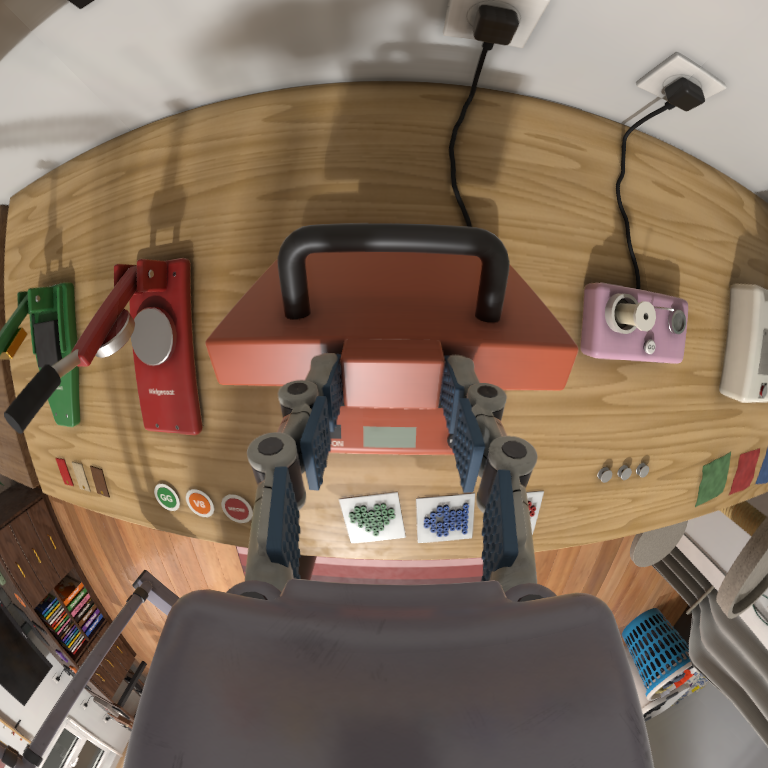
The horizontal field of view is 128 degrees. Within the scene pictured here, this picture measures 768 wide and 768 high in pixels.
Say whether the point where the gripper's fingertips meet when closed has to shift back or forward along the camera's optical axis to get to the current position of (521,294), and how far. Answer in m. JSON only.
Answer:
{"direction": "forward", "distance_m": 0.060}

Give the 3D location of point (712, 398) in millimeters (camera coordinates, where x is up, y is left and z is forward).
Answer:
(-25, -561, 395)

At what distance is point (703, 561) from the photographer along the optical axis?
0.824m

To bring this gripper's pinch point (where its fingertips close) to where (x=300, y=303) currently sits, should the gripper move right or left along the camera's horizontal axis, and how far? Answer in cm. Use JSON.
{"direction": "left", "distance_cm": 4.5}

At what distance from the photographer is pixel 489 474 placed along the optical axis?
95 mm

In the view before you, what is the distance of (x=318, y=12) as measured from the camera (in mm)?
180

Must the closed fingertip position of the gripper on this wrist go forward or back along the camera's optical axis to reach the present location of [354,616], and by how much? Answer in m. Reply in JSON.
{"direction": "back", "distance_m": 0.097}

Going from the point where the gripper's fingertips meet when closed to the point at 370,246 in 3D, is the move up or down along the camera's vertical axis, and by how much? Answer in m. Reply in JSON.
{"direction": "up", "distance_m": 0.067}

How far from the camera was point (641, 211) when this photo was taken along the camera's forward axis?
0.334m

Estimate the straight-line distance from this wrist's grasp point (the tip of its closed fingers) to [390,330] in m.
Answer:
0.036

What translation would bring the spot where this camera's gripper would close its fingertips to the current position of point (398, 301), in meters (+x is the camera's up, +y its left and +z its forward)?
(0.051, -0.005, 0.046)

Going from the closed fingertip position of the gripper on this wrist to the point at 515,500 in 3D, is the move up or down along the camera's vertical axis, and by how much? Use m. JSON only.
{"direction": "down", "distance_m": 0.024}

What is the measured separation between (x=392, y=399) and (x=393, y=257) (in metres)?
0.142

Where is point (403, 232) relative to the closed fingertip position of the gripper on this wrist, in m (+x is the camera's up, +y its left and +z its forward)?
(0.073, -0.005, 0.002)

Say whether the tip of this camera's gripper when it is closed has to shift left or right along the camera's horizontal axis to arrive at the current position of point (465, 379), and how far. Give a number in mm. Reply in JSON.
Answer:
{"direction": "right", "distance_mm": 28}

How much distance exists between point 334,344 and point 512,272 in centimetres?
15.5

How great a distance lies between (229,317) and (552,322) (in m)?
0.178

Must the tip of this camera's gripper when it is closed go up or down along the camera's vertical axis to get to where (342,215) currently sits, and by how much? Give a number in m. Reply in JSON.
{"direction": "up", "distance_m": 0.196}

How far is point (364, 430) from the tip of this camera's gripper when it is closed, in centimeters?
22.7

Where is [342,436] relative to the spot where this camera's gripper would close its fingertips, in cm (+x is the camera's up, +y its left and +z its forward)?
(-5.1, 4.8, 22.5)
